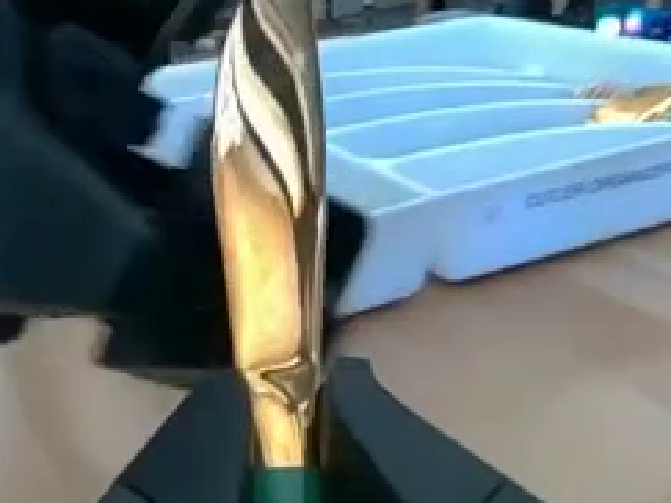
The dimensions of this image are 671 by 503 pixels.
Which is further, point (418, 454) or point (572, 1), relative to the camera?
point (572, 1)

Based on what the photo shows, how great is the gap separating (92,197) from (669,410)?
0.243 metres

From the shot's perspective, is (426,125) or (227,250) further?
(426,125)

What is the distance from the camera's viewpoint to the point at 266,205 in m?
0.111

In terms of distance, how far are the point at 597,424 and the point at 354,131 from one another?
212 millimetres

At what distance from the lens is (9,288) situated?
0.130m

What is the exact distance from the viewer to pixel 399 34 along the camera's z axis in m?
0.670

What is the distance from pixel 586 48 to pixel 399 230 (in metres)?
0.332

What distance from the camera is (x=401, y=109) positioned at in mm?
552

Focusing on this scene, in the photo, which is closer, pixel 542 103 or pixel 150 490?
pixel 150 490

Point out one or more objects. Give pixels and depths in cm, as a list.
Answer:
- blade (271, 216): 11.1 cm

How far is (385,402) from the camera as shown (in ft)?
0.321

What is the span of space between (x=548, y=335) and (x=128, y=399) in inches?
6.40

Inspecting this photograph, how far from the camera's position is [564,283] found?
40.2cm

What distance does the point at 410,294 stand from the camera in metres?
0.381

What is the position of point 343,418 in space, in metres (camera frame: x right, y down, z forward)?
(0.000, 0.017, 0.091)

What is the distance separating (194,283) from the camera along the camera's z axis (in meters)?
0.169

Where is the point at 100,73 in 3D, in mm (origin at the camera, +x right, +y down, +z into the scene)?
(-54, -41, 202)
